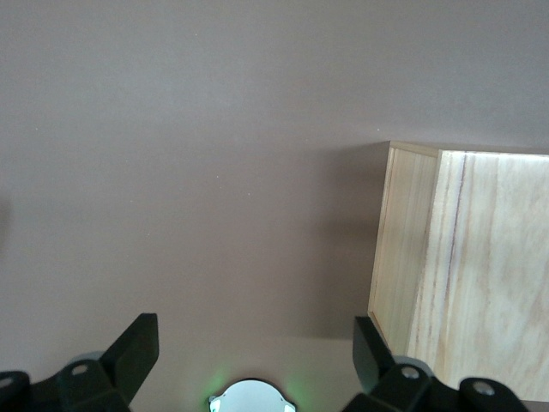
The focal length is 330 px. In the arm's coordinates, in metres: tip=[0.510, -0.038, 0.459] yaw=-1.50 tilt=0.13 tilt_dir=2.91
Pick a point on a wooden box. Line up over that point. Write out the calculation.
Wooden box: pixel (460, 292)
Where the gripper would land: (280, 191)
Offset right in the image ~ 0.236 m
Offset up in the image ~ -0.105 m
Image right, in the arm's axes = (cos(yaw), sin(yaw)) = (cos(-1.50), sin(-1.50)) = (0.071, -0.997)
Image up, in the arm's axes = (-sin(yaw), cos(yaw)) = (0.997, 0.071)
Move = offset right * image right + offset up * image up = 0.236 * (0.071, -0.997) + (-0.105) * (0.997, 0.071) = (-0.088, -0.243) m
New position = tip + move = (0.510, -0.038) + (-0.088, -0.243) = (0.422, -0.281) m
Length of the move = sqrt((-0.088)**2 + (-0.243)**2) = 0.258 m
Lined up before the move (within 0.02 m)? 0.258 >= 0.02, so no
